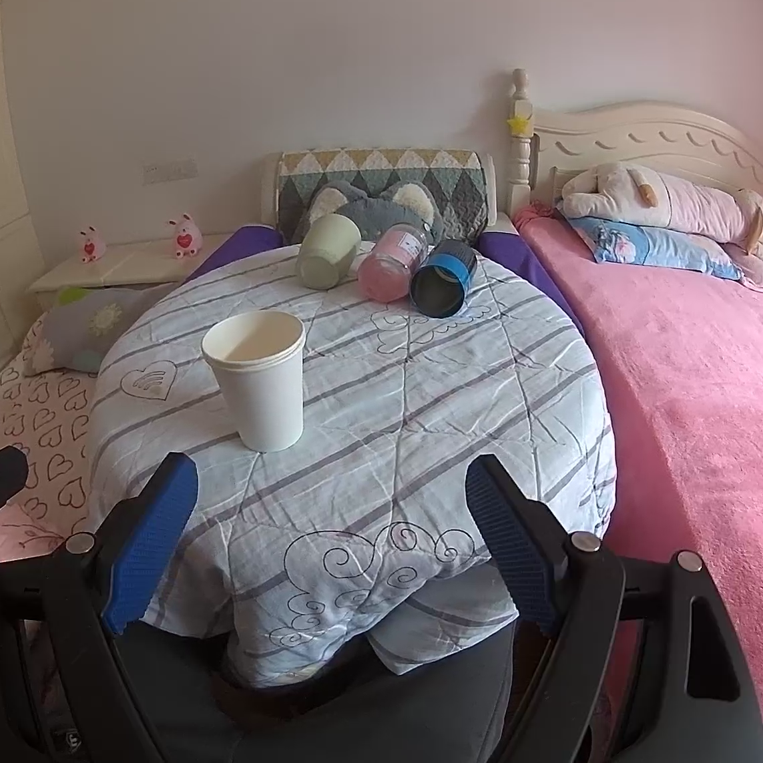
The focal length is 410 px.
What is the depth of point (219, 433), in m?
0.330
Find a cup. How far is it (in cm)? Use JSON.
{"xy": [253, 351], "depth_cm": 28.3}
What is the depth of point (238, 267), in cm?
63.2
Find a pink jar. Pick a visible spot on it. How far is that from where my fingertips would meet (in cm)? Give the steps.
Where the fingertips would meet: at (332, 467), depth ≈ 12.9 cm
Pink jar: at (387, 270), depth ≈ 47.6 cm
Forward = object depth - fingertip depth = 47.6 - 12.9 = 34.7 cm
Right of the fingertips ≈ 6.8 cm
Down from the fingertips ≈ -13.5 cm
Distance = √(forward² + right² + down²) = √(34.7² + 6.8² + (-13.5)²) = 37.8 cm
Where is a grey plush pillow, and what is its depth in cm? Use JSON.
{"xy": [79, 330], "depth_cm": 116.9}
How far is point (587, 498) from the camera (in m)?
0.280
